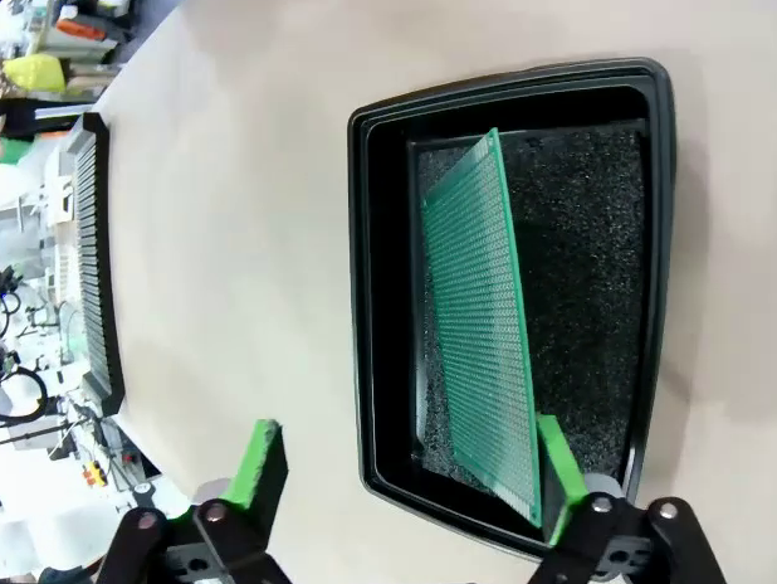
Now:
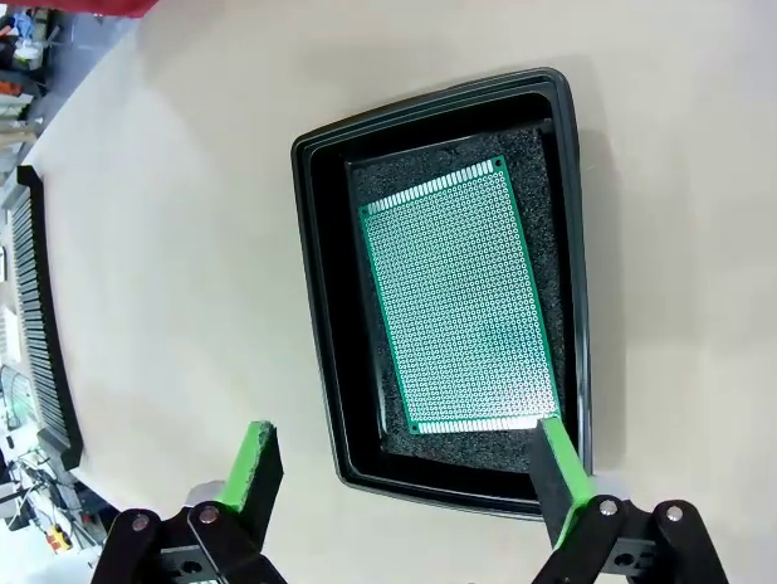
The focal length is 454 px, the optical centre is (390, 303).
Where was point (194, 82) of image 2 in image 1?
[260, 41]
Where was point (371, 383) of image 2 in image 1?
[410, 386]
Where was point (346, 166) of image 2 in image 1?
[408, 146]
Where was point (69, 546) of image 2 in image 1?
[105, 484]
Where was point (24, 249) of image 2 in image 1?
[86, 194]
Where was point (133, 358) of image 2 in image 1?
[180, 318]
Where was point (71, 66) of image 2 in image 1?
[156, 14]
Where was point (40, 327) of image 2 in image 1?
[95, 273]
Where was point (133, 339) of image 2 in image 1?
[181, 299]
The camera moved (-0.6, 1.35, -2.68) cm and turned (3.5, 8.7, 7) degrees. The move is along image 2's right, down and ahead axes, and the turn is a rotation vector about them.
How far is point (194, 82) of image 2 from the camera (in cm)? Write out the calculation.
Same point in image 1: (260, 41)
Lens distortion: too large to triangulate
Depth by eye ≈ 30.3 cm
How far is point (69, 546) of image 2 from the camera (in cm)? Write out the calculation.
Same point in image 1: (105, 484)
Lens distortion: too large to triangulate
Depth by eye ≈ 147.4 cm
